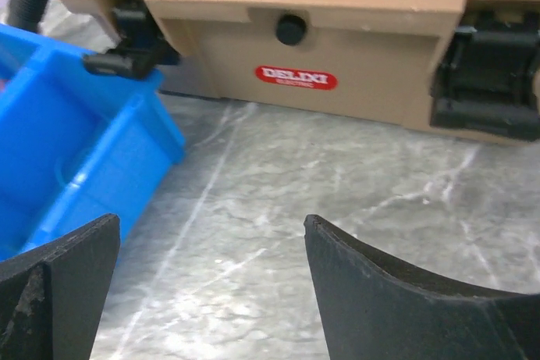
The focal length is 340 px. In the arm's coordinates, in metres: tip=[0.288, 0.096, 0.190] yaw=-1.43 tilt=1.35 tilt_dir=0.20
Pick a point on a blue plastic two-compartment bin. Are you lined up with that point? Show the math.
Blue plastic two-compartment bin: pixel (27, 158)
Where the gripper would land if it went straight down: (270, 288)
Gap right in the picture ≈ -0.255 m
Gap up in the picture ≈ 0.138 m
Picture right, in the arm's axes = (cos(yaw), sin(yaw)) = (cos(-1.43), sin(-1.43)) = (0.140, -0.990)
Picture up, in the arm's axes = (-sin(yaw), cos(yaw)) = (0.990, 0.140)
Move = gap right × picture right + gap up × picture up = -0.255 × (0.140, -0.990) + 0.138 × (0.990, 0.140) = (0.101, 0.272) m
Target = tip + move = (0.288, 0.096) + (0.101, 0.272) = (0.389, 0.368) m
Length of the move = √(0.101² + 0.272²) = 0.290 m
Lined up (within 0.02 m)? 0.290 ≥ 0.02, so no
